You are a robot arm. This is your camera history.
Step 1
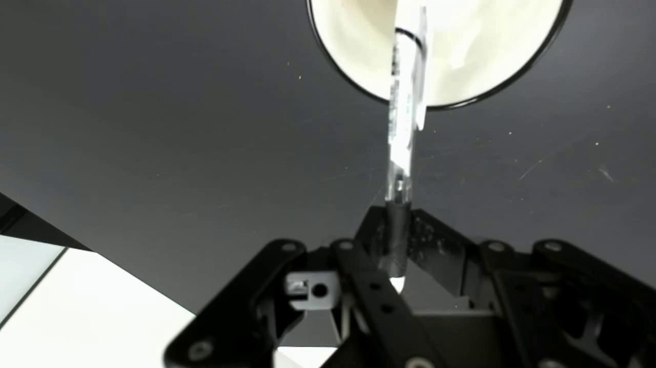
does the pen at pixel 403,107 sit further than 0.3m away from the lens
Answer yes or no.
No.
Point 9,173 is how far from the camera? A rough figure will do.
0.53m.
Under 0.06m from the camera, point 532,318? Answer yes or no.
No.
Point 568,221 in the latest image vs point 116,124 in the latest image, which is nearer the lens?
Point 568,221 in the latest image.
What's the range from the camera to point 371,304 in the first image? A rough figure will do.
0.09m.
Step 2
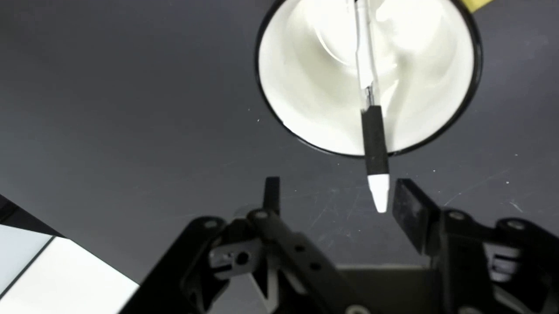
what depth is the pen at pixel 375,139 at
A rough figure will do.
0.17m.
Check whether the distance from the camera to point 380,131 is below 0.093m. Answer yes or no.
No.
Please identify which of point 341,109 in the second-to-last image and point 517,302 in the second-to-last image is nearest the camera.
Point 517,302 in the second-to-last image.
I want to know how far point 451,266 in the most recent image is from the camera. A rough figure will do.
0.09m.
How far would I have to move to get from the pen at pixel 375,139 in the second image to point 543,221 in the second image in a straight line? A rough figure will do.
0.24m.
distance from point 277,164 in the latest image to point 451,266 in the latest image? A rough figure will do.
0.25m.
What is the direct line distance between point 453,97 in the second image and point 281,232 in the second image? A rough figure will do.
0.11m.
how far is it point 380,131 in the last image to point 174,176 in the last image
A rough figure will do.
0.30m.
